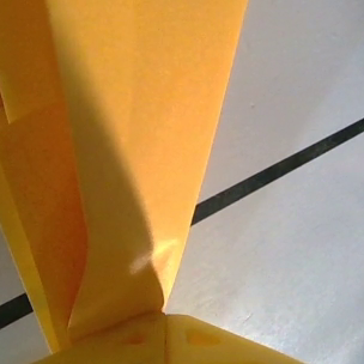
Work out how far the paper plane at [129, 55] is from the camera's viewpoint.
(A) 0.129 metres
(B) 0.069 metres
B
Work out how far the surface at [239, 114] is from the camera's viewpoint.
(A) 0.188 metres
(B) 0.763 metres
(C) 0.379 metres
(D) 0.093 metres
D
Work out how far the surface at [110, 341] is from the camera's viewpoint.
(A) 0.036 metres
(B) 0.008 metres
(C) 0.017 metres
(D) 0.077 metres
D
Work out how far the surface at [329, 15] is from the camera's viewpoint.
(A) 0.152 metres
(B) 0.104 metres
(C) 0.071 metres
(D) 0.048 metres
B
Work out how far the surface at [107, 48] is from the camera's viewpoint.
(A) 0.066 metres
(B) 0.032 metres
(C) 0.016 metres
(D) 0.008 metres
A
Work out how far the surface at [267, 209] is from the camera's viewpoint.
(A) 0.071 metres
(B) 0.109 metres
B
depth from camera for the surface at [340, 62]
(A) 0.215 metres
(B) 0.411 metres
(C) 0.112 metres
C
